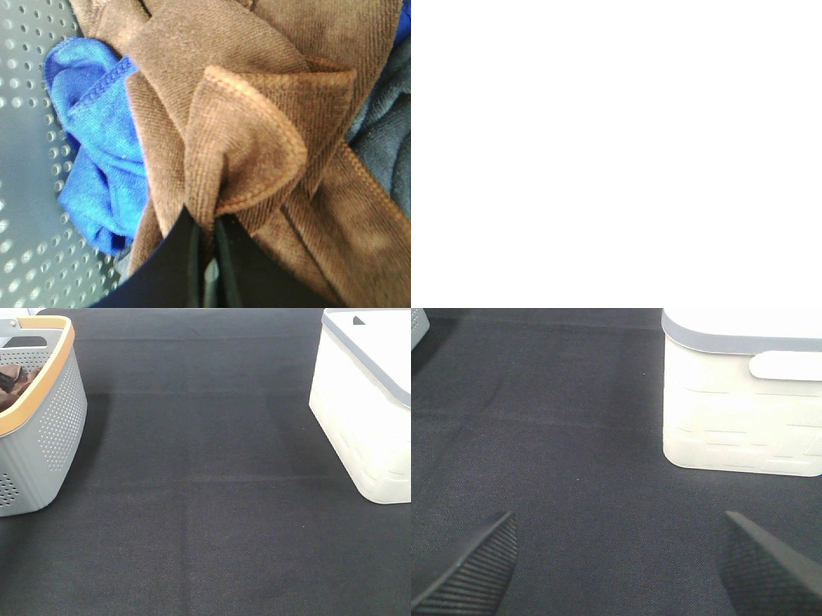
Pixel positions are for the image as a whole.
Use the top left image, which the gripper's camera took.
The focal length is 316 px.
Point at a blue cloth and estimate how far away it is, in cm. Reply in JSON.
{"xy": [96, 161], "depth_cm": 18.4}
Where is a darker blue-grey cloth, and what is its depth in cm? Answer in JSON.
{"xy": [385, 141], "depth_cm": 14.9}
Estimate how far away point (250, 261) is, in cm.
7.6
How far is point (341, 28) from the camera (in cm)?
14.1
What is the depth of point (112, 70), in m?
0.18
